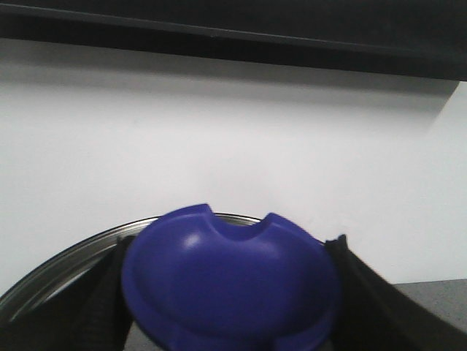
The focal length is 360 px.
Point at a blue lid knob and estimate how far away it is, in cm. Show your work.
Pixel: (211, 284)
Edges: (122, 277), (337, 277)
Apparent size = 337 - 122 = 215 px
Real size ≈ 5.8 cm
Depth = focal length · real size / apparent size = 360 · 5.8 / 215 = 9.7 cm
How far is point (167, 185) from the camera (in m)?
0.39
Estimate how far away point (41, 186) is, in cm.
35.9
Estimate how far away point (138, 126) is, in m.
0.36
